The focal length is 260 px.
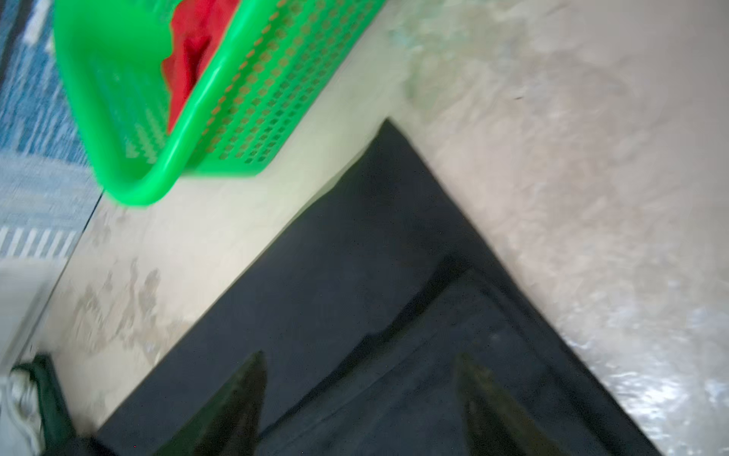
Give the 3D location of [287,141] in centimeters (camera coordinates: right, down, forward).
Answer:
(-6.6, -7.1, 23.0)

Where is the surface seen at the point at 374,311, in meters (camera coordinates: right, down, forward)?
(0.010, 0.058, 0.184)

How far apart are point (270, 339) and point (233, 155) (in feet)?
0.489

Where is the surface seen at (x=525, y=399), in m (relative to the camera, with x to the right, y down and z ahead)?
(0.092, 0.091, 0.143)

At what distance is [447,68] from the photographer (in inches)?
6.72

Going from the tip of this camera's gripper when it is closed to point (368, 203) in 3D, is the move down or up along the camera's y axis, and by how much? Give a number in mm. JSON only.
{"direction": "up", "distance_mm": 66}

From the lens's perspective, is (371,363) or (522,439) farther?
(371,363)

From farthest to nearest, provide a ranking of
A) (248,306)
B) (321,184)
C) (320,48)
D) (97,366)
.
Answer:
(97,366), (248,306), (321,184), (320,48)

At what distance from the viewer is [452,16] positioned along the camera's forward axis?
17.1 cm

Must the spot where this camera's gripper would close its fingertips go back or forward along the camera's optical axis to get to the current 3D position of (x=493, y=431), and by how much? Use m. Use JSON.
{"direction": "back", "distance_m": 0.024}

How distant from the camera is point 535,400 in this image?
0.461 feet

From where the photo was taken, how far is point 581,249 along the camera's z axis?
13.5 cm

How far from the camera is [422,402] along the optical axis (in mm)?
166

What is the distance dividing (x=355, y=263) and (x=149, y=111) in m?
0.228

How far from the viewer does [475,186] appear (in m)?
0.160

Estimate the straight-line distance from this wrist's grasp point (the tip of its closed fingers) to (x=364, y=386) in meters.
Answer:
0.107

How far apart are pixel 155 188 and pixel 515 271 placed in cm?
21.5

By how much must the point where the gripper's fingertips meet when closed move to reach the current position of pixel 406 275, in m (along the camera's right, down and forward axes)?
(0.032, -0.018, 0.081)

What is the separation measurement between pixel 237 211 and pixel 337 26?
177 mm

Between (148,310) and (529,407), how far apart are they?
0.401 metres

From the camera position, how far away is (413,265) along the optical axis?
0.569 ft

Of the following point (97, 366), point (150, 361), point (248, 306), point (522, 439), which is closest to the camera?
point (522, 439)

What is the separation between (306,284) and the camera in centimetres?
21.3

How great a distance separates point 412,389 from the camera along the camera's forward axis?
16.9 centimetres

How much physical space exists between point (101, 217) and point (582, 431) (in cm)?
58.4

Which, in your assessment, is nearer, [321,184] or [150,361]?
[321,184]

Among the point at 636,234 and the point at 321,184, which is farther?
the point at 321,184
